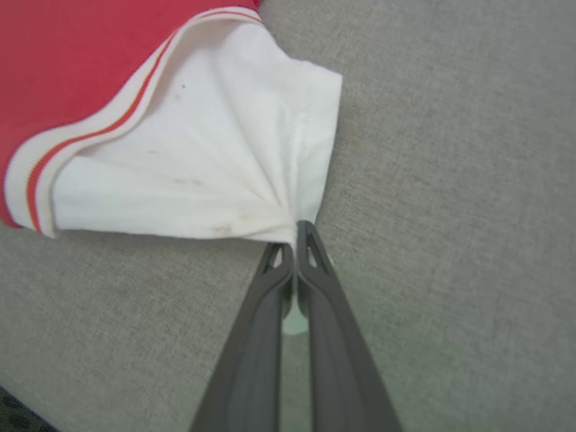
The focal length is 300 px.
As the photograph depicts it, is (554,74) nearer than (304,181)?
No

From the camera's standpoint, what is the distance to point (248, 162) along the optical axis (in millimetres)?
122

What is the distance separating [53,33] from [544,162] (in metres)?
0.274

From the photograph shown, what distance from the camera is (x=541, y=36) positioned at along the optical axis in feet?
0.609

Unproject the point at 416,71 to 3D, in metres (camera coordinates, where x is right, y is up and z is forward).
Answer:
(0.072, 0.081, 0.161)

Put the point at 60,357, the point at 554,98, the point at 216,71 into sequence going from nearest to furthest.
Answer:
the point at 60,357
the point at 216,71
the point at 554,98

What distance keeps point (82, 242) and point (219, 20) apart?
12.3cm

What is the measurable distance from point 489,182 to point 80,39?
0.743ft

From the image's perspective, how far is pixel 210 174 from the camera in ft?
0.405

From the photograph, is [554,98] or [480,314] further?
[554,98]

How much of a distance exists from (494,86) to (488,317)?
13.0 centimetres

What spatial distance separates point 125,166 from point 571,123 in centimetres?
23.9

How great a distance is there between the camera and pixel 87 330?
0.118 m

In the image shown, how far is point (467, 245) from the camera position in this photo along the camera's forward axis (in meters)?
0.131

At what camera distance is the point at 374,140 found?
0.474 feet

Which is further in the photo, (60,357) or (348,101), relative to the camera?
(348,101)

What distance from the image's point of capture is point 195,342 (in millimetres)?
118

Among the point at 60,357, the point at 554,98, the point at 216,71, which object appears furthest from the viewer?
the point at 554,98

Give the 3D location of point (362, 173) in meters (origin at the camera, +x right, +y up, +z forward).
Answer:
(0.036, 0.021, 0.139)

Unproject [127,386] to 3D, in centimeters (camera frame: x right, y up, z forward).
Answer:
(-6.3, -6.7, 11.4)

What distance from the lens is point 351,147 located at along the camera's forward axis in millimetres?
142

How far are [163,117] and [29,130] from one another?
0.061 metres

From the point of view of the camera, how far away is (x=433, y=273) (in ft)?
0.415
